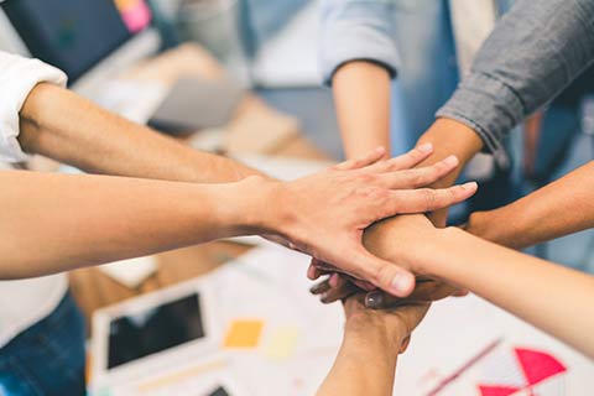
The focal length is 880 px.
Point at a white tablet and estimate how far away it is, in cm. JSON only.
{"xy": [152, 333], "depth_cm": 141.0}
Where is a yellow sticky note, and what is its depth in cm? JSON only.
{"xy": [244, 334], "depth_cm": 139.5}
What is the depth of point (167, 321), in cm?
142.8
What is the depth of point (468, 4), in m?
1.517
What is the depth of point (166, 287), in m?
1.509
